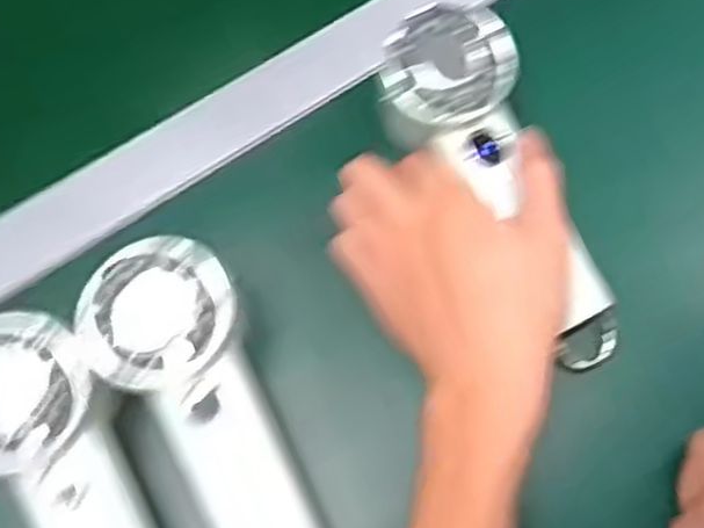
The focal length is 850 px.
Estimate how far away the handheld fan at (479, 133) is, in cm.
43.4
